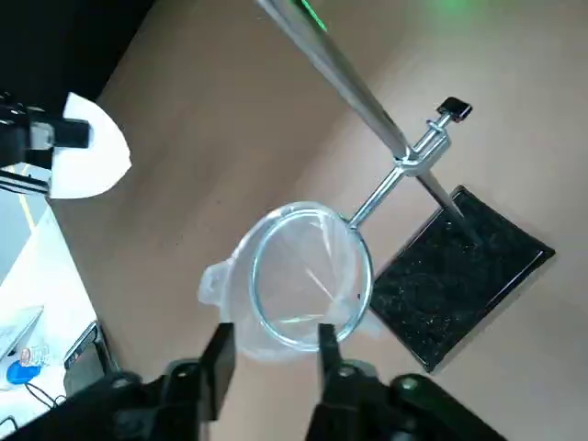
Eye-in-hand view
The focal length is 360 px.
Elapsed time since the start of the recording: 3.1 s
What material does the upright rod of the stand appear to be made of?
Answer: The rod appears to be made of shiny metal.
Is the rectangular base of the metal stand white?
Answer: No, it is black.
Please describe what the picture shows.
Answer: The photograph shows a metal stand with a clamped ring and a translucent vessel at the ring, viewed from above on a brown surface, with dark gripper fingers in the foreground and a white spatula-like tool at the left.
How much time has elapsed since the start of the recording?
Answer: The elapsed time is 3.1 seconds.
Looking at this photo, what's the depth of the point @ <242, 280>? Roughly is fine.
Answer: roughly 22 cm
